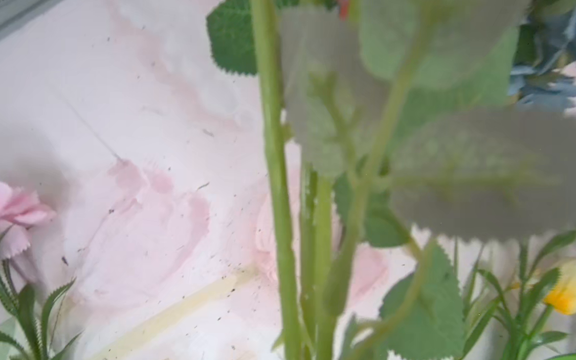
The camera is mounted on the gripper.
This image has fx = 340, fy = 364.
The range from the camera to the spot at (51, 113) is 0.249 m.
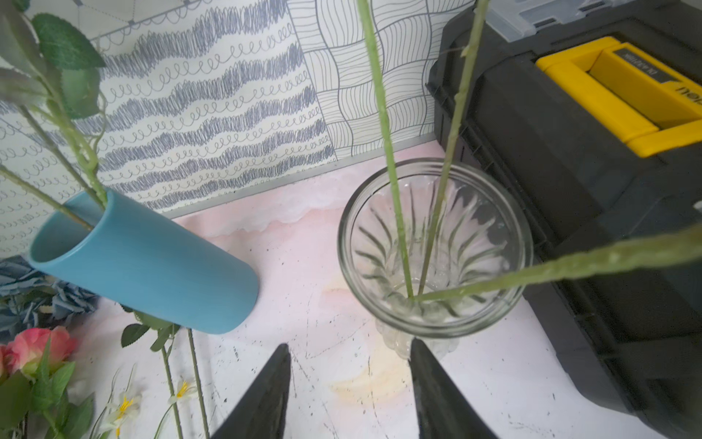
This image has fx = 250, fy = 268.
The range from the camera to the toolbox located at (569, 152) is 0.185 m.
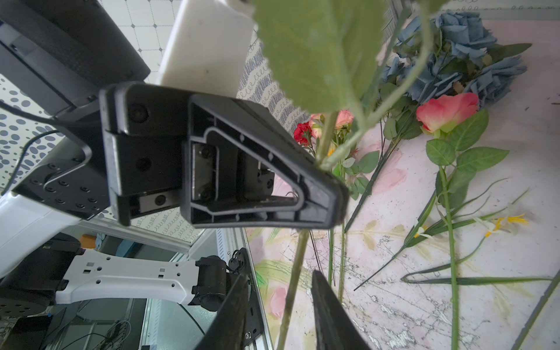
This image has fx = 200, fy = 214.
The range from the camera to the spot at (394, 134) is 0.379 m.
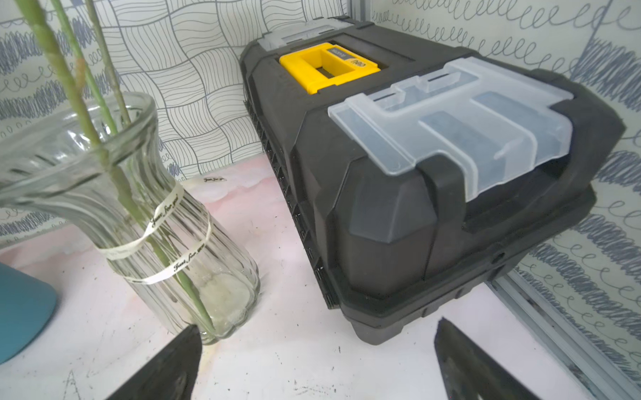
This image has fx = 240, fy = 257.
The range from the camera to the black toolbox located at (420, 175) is 0.119 m.
